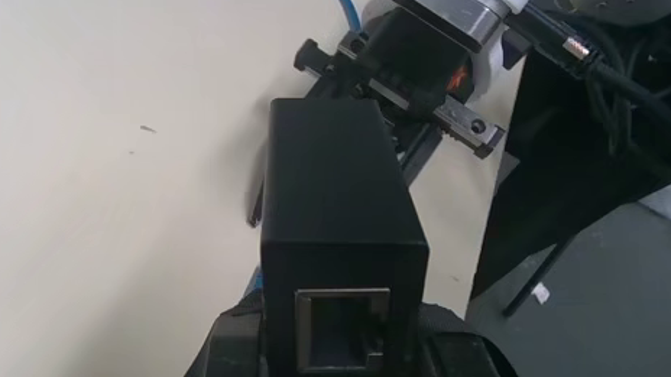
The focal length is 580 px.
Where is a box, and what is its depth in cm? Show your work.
Pixel: (339, 217)
Opposite edges: (263, 309), (419, 305)
Span in the image = √((419 − 263)² + (309 − 305)²) = 156 px
Actual span ≈ 2.0 cm
Distance from the camera = focal length × actual span / span in the image = 580 × 2.0 / 156 = 7.4 cm
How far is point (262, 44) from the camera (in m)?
0.315
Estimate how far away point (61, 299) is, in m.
0.188
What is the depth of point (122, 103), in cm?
25.0
